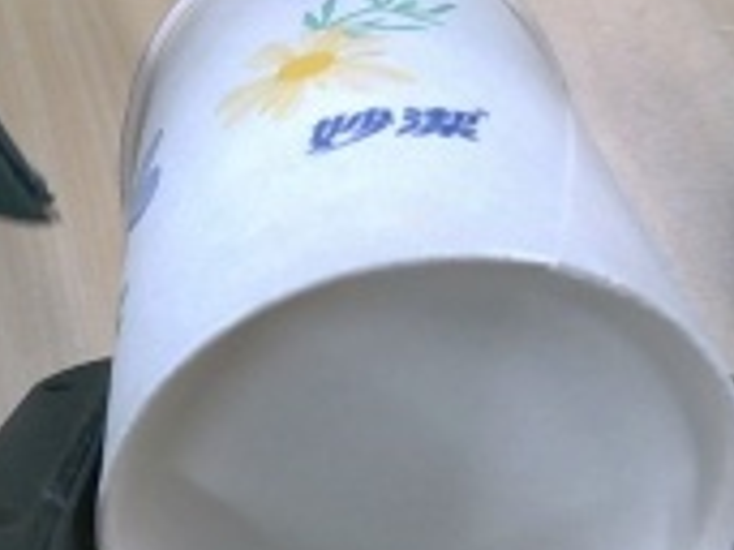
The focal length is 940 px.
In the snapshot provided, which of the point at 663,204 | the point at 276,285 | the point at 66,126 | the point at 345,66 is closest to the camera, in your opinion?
the point at 276,285

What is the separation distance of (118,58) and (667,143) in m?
0.13

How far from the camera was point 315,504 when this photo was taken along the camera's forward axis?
6.3 cm

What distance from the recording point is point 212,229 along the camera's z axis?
2.54 inches

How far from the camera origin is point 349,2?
9.2 centimetres

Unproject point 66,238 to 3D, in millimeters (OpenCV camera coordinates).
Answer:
(-72, -9, 220)

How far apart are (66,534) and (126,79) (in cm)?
19.3

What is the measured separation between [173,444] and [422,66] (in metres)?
0.04

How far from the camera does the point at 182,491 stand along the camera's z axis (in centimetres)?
6.1

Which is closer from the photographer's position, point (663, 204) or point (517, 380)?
point (517, 380)

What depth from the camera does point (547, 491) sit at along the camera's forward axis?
0.07 m

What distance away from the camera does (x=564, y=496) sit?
0.216 ft

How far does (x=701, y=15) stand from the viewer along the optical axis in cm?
21.0

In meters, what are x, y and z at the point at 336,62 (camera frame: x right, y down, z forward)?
(-0.003, -0.018, 0.081)

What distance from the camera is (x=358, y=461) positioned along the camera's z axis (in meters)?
0.06

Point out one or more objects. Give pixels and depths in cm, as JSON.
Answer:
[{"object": "paper cup", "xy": [405, 324], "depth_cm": 5.7}]

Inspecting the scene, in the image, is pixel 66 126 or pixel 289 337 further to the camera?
pixel 66 126

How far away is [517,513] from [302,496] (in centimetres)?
1.5
